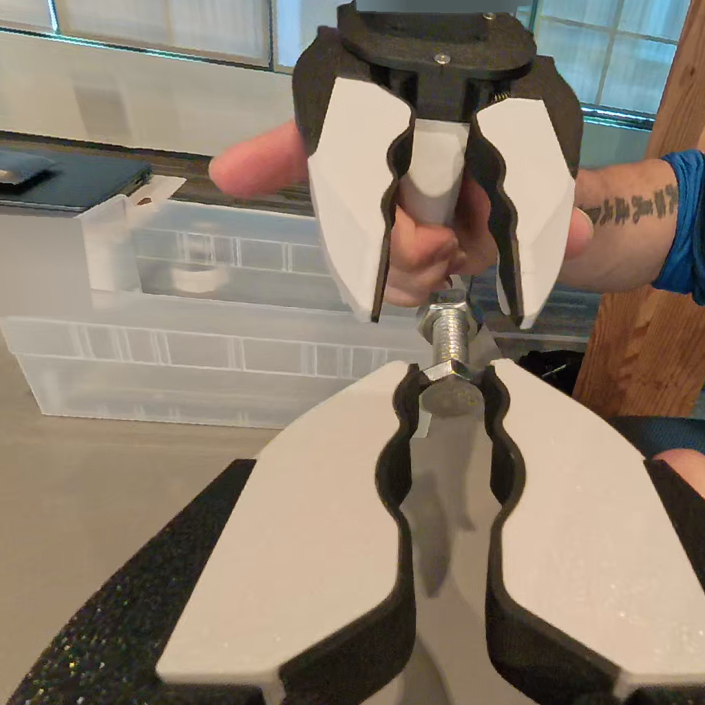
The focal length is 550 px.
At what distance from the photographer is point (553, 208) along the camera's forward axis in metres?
0.161

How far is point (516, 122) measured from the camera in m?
0.188

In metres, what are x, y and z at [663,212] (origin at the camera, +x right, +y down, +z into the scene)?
(0.233, -0.104, 0.385)

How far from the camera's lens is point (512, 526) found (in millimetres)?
76

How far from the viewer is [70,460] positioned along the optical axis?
0.382 meters

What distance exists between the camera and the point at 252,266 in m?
0.566

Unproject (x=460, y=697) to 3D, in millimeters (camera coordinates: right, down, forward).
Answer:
(50, 157, 234)

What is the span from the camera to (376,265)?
155mm

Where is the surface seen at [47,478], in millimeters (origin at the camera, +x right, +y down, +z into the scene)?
(-175, 78, 368)

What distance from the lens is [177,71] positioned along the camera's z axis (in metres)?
4.878

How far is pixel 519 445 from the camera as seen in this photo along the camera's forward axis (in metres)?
0.093

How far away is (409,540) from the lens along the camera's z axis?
0.251 ft
